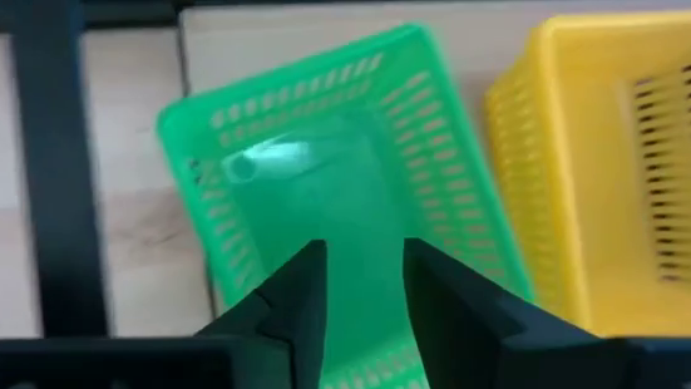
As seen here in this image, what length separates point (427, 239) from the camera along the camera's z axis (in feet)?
0.749

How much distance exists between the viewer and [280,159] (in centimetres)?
21.1

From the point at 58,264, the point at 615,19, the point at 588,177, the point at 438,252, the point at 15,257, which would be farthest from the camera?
the point at 588,177

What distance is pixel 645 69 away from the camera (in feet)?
0.766

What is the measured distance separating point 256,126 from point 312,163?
3.9cm

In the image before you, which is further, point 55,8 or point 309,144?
point 309,144

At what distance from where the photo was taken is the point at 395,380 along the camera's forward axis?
0.216 meters

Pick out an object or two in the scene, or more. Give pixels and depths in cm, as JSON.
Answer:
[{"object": "shelf", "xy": [48, 146], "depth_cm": 6.2}]

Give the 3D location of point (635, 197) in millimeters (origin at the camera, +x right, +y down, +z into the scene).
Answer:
(178, 2, 256)

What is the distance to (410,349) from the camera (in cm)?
22.2

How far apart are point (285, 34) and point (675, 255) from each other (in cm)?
25.9

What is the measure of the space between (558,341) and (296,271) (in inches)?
1.87

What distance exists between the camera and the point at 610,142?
0.818 feet

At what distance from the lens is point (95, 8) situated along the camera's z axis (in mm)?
211

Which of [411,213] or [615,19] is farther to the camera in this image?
[411,213]

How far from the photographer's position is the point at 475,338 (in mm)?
67

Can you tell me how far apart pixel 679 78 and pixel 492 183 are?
0.476 ft

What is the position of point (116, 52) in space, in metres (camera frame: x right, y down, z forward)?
(-0.132, -0.082, 0.224)
